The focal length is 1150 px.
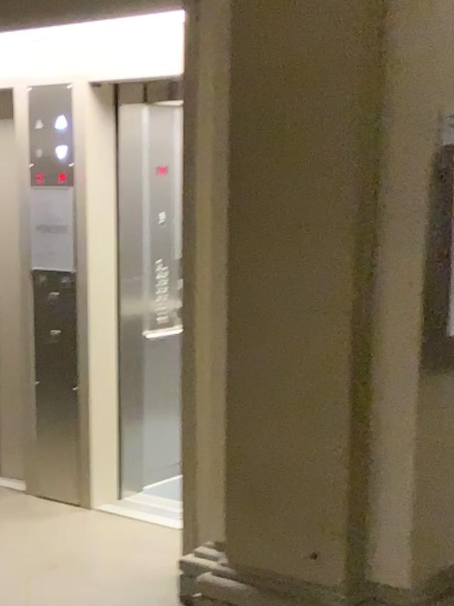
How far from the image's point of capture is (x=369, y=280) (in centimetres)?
399

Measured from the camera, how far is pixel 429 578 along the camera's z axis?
4252 mm

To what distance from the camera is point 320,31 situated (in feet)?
13.0

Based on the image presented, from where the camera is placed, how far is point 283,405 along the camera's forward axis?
418cm

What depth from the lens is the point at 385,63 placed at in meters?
3.90

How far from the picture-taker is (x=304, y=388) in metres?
4.12

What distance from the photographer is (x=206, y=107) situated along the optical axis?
4.40m

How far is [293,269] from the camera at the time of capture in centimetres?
410
